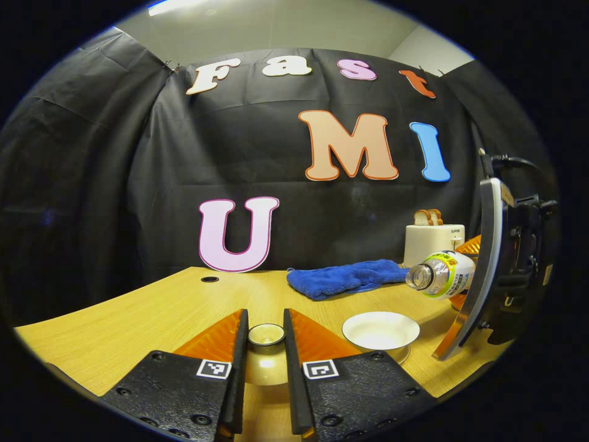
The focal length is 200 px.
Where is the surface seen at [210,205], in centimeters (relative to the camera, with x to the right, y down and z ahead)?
(-33.9, -7.0, 73.8)

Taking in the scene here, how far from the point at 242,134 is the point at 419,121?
94.4 cm

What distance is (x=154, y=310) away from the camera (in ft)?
0.935

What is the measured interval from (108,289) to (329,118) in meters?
1.207

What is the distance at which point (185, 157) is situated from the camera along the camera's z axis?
2.416ft

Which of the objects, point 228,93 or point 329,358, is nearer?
point 329,358

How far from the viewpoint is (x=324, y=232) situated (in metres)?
0.767

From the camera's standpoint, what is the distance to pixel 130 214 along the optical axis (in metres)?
0.591

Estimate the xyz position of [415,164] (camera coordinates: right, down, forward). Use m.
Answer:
(0.591, -0.304, 0.780)

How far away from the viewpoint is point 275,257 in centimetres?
75.7

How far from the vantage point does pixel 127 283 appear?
1.818 ft

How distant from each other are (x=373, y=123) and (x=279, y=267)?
84.0 centimetres

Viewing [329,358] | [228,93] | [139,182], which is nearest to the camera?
[329,358]

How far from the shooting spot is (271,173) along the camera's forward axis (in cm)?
75.9

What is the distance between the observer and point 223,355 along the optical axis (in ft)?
0.215

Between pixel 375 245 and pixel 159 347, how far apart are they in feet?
2.620

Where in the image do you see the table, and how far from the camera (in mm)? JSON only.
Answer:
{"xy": [157, 319], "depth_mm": 249}
